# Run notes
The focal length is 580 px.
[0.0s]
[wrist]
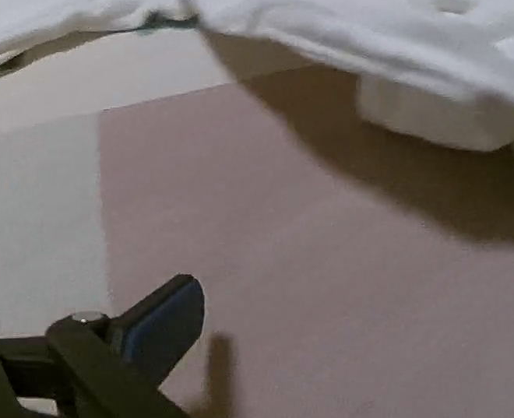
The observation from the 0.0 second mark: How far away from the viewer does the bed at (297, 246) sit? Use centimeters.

The estimated depth of the bed at (297, 246) from the camera is 19.5 centimeters.

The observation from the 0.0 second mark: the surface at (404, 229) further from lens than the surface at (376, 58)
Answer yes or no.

yes

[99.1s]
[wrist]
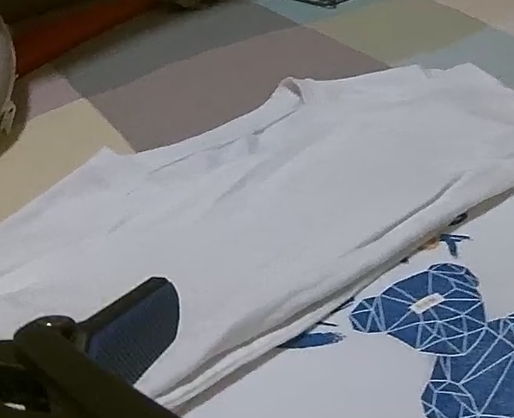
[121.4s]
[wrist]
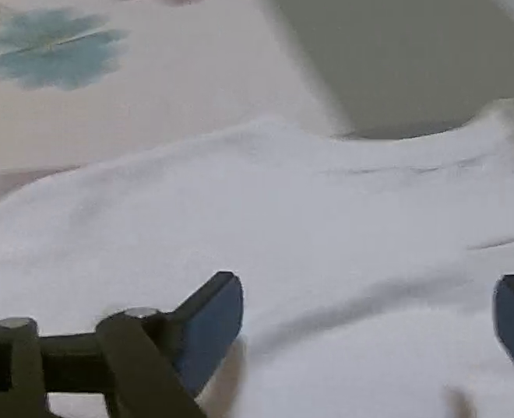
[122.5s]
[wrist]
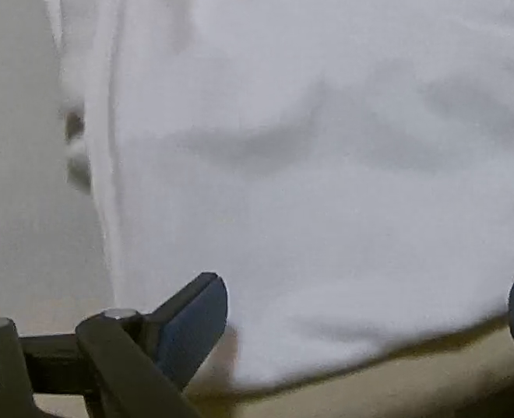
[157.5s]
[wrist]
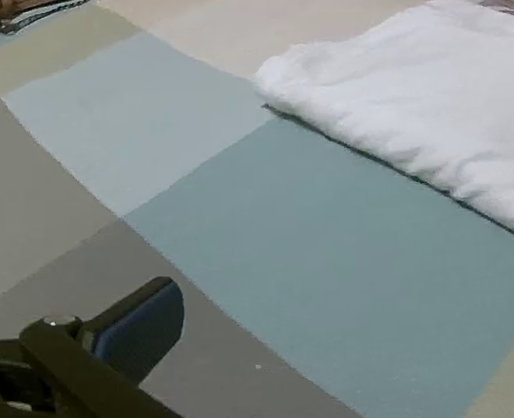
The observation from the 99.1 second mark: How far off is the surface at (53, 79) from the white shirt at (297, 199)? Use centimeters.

The distance from the white shirt at (297, 199) to the surface at (53, 79) is 29.2 centimeters.

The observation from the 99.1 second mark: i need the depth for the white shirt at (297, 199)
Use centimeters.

The picture puts the white shirt at (297, 199) at a depth of 33.3 centimeters.

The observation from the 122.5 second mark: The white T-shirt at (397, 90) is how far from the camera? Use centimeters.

The camera is separated from the white T-shirt at (397, 90) by 22.1 centimeters.

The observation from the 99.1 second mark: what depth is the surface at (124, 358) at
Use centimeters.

From the lens, the surface at (124, 358) is about 12.1 centimeters away.

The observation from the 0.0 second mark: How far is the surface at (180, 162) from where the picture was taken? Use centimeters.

The surface at (180, 162) sits 22.1 centimeters from the camera.

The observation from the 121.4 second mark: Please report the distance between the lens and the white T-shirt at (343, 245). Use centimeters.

The range from the camera to the white T-shirt at (343, 245) is 22.8 centimeters.

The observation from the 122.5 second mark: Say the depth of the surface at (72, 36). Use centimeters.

The surface at (72, 36) lies at roughly 22.3 centimeters from the camera.

